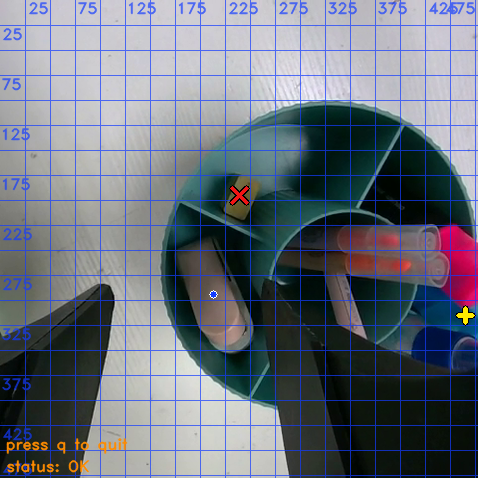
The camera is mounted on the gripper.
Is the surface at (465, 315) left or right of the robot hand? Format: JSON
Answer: {"answer": "right"}
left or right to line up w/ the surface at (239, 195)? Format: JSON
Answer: {"answer": "right"}
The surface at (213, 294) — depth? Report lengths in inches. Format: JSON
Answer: {"answer_in": 7.6}
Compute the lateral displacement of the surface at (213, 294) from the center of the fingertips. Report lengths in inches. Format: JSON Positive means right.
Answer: {"right_in": 0.5}
